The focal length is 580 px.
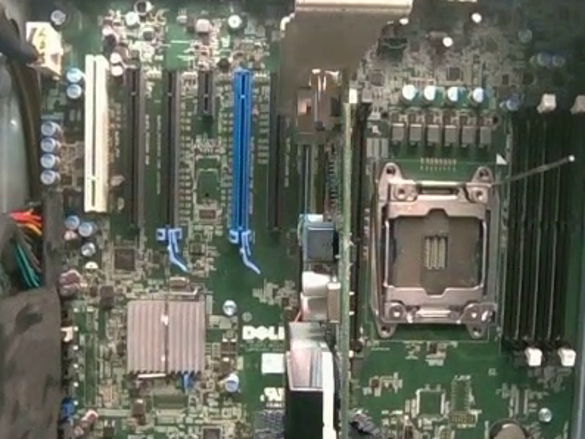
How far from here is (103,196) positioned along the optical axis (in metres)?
0.327

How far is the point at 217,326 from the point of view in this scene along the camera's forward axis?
339 millimetres

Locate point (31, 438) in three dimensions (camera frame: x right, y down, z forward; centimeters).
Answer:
(-12.7, 10.7, 27.4)

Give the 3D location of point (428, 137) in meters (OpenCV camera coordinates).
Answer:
(0.079, -0.047, 0.341)

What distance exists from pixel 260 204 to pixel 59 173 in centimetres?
11.6

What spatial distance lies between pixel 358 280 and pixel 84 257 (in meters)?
0.160

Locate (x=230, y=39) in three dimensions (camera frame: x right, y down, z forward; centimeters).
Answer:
(-3.6, -10.4, 33.9)

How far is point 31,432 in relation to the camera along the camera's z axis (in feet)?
0.898

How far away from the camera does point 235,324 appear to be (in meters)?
0.340

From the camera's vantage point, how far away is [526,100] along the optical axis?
347 millimetres

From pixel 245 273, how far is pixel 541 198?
0.182 m

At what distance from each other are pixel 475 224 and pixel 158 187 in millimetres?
187

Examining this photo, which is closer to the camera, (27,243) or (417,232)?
(27,243)

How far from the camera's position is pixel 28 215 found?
30.0 centimetres

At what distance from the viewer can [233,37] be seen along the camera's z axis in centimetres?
33.9

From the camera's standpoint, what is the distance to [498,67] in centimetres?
34.7

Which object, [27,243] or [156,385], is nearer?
[27,243]

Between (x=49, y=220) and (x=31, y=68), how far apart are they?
8.3 cm

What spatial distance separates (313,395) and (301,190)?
22.4 centimetres

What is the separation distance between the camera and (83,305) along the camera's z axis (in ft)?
1.097
